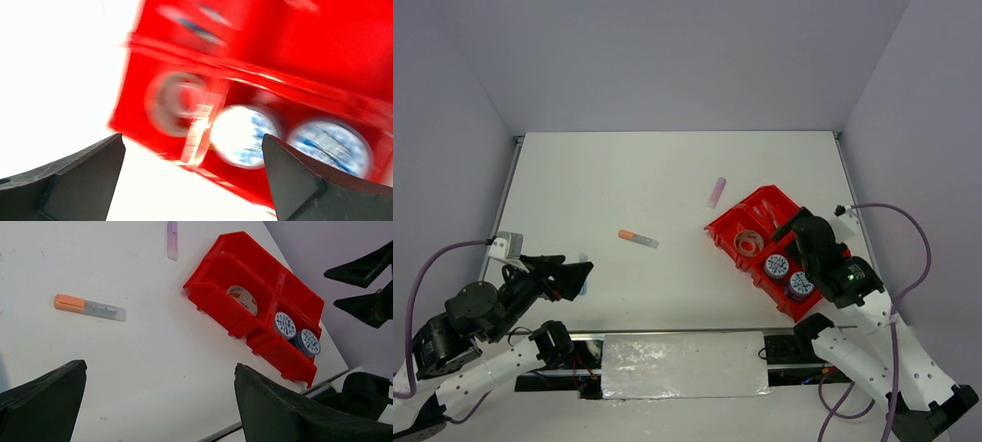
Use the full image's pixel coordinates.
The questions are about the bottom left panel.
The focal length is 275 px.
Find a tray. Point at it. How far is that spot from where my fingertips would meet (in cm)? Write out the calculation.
Where the fingertips would meet: pixel (158, 368), depth ≈ 14.9 cm
Tray: pixel (215, 293), depth ≈ 53.5 cm
Forward = object depth - fingertip depth = 53.5 - 14.9 = 38.6 cm
Right of the fingertips ≈ 9.5 cm
Down from the fingertips ≈ -10.2 cm
Distance = √(forward² + right² + down²) = √(38.6² + 9.5² + (-10.2)²) = 41.0 cm
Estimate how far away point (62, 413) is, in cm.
12.0
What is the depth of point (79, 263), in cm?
49.3
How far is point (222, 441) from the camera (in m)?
0.468
